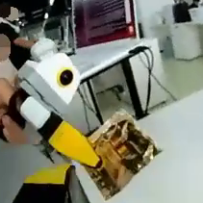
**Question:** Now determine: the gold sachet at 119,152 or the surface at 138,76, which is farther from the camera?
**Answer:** The surface at 138,76.

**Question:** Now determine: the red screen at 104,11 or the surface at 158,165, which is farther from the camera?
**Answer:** The red screen at 104,11.

